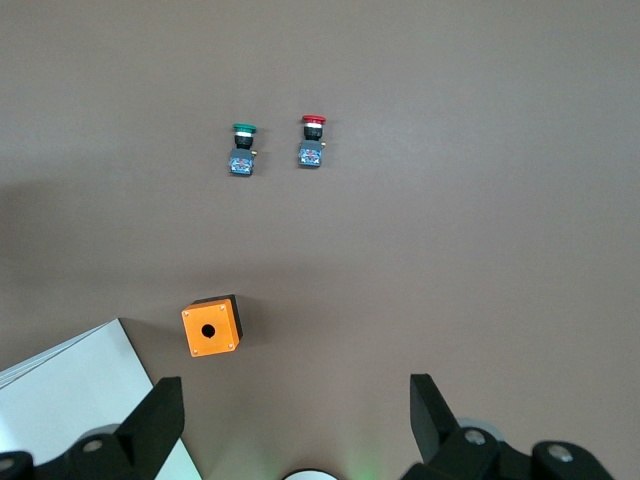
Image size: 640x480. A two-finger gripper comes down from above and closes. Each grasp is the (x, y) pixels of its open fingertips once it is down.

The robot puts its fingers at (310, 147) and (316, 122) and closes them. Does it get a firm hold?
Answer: No

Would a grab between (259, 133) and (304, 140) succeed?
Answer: No

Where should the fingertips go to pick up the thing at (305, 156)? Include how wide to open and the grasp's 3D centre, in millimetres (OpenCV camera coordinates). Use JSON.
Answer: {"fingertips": [[296, 139], [328, 143]], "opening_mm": 54, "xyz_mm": [-16, -162, 627]}

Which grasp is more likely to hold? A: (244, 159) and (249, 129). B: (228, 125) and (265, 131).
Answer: B

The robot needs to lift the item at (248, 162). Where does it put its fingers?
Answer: [[228, 148], [262, 152]]

